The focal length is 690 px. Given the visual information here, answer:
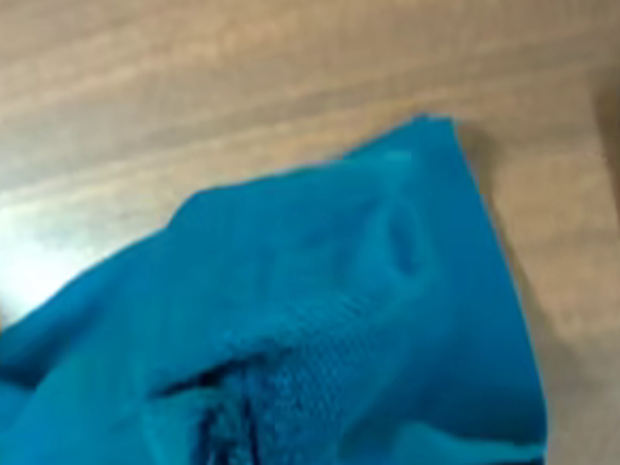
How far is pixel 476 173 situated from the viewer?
37.7 cm

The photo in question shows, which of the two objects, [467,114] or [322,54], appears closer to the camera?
[467,114]

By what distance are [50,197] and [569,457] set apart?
340 millimetres

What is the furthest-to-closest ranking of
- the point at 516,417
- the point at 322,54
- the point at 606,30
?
the point at 322,54 > the point at 606,30 > the point at 516,417

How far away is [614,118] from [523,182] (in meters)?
0.056

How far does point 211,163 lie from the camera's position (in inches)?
16.46

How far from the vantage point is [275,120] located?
0.414 meters

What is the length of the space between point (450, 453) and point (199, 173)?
8.59 inches

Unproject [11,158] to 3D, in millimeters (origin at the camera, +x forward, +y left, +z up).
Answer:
(456, 201, 49)

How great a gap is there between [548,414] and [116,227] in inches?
10.57

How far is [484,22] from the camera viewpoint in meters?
0.397

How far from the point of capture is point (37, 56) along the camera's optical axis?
1.544 feet

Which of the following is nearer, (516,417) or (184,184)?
(516,417)

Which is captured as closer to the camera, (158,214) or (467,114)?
(467,114)

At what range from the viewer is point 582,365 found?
34.3 centimetres

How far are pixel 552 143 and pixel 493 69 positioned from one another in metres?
0.053

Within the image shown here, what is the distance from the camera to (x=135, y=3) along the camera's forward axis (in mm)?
459

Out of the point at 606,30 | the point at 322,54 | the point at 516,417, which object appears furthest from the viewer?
the point at 322,54

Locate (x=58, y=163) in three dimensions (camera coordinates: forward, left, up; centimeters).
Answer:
(44.6, 16.5, 4.5)

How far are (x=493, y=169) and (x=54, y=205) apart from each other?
27.1 cm

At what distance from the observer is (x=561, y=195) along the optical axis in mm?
365

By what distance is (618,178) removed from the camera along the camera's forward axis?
36.0 centimetres

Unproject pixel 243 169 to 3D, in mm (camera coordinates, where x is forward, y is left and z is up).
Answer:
(412, 40, 37)
